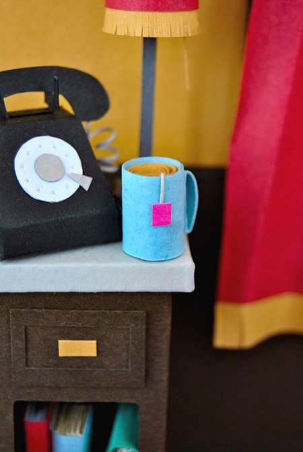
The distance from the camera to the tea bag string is 24.1 cm.
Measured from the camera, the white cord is 28.0 cm away.
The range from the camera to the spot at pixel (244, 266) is 30.8 cm.
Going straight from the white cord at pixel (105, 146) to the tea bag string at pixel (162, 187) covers 4.5 cm.
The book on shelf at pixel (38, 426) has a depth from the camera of 27.0 cm.
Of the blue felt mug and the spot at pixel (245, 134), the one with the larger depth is the spot at pixel (245, 134).
